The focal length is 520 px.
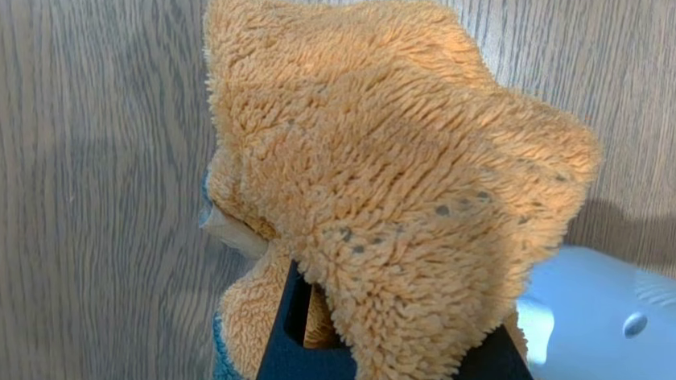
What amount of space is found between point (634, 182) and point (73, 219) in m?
0.410

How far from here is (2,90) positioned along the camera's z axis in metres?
0.340

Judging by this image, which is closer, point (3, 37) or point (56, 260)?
point (3, 37)

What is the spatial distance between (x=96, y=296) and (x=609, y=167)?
391 mm

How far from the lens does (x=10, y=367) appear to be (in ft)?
1.278

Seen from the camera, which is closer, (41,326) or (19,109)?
(19,109)

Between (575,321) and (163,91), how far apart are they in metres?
0.282

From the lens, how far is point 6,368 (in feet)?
1.279

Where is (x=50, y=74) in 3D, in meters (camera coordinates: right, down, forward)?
(-0.192, -0.077, 0.339)

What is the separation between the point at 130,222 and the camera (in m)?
0.367

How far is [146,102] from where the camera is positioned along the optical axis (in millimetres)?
347

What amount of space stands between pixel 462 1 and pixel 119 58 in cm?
23.0

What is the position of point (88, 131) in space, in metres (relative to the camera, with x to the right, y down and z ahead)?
(-0.171, -0.040, 0.349)

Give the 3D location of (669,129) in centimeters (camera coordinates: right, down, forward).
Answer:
(24.0, -4.4, 37.7)

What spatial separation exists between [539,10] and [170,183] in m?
0.279

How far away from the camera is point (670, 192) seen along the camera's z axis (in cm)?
39.0

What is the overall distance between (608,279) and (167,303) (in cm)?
29.4

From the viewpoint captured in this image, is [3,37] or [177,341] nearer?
[3,37]

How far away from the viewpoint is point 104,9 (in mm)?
332

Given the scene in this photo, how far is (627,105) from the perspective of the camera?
0.370m

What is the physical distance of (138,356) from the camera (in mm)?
392
